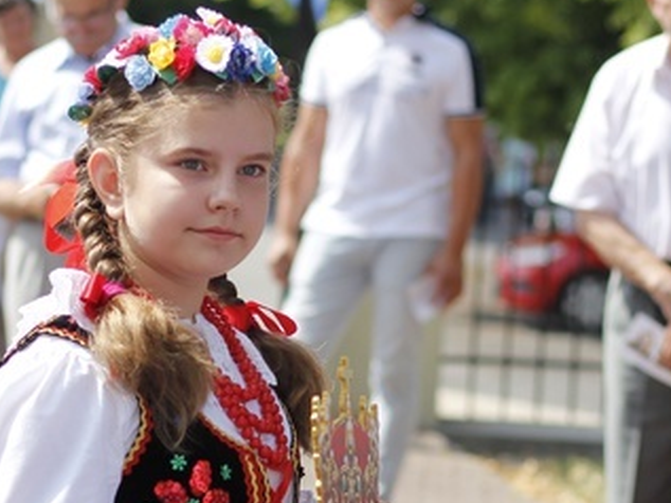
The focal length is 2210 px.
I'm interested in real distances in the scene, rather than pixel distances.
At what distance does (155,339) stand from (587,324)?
1586 cm

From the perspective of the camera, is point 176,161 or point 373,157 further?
point 373,157

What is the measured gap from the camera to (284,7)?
21.8 meters

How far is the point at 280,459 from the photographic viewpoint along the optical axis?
125 inches

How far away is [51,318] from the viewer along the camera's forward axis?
10.1ft

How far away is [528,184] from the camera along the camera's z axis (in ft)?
61.5

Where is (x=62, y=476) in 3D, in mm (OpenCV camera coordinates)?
(-359, 296, 2892)

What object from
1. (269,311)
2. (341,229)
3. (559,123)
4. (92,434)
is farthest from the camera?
(559,123)

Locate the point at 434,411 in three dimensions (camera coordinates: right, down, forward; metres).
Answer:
(0.52, 0.84, 11.61)

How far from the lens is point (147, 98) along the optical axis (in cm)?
325

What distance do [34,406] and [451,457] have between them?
8.05 metres

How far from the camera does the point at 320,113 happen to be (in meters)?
8.12

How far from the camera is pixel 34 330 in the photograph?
10.1 feet

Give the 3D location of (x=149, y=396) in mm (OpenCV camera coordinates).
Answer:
(-254, 198, 3013)

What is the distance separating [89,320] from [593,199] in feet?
11.1

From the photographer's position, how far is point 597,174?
20.7ft

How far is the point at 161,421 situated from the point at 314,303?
480cm

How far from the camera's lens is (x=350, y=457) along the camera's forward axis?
3.01 m

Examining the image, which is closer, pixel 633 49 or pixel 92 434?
pixel 92 434

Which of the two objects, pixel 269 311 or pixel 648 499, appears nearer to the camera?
pixel 269 311

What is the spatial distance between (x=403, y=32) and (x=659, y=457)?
2.30 metres

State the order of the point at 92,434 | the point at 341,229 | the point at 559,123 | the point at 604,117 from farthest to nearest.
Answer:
1. the point at 559,123
2. the point at 341,229
3. the point at 604,117
4. the point at 92,434

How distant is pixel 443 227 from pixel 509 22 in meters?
10.5
